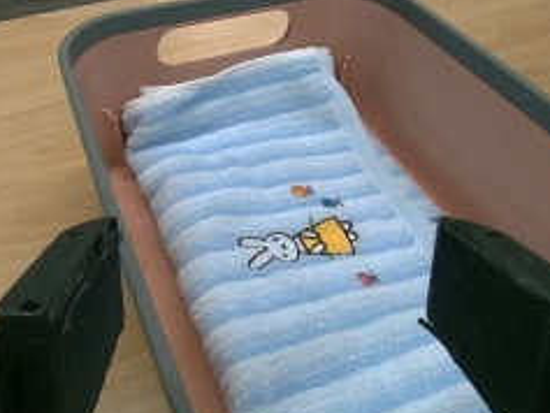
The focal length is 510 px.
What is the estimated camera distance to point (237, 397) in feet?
0.64

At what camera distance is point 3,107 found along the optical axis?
1.121 ft

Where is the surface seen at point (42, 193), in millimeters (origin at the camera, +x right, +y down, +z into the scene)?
(-140, -8, 291)

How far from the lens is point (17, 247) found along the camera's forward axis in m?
0.26

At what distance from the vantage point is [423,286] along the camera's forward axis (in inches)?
9.66

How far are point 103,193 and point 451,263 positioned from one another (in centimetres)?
12.2

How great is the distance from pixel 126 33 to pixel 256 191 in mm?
110

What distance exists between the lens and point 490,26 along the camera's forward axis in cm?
46.4

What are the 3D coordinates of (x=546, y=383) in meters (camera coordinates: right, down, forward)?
(0.039, 0.026, 0.076)

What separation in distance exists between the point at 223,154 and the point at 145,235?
0.210 feet

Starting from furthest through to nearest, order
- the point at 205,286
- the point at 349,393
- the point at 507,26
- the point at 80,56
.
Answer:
the point at 507,26 → the point at 80,56 → the point at 205,286 → the point at 349,393

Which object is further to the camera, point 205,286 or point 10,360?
point 205,286

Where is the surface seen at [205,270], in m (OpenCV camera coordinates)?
(-0.033, 0.030, 0.231)

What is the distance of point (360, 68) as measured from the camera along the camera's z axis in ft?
1.09

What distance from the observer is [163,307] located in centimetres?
24.4

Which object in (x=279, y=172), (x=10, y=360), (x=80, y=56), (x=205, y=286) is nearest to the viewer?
(x=10, y=360)

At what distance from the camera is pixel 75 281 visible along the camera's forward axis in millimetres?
75

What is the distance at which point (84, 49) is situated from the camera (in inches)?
9.92

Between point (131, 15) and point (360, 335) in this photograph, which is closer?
point (360, 335)

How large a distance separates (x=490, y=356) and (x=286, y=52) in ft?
0.84

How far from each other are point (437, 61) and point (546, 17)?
269mm

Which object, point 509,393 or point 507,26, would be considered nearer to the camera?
point 509,393

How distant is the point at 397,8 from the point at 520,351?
0.26 meters
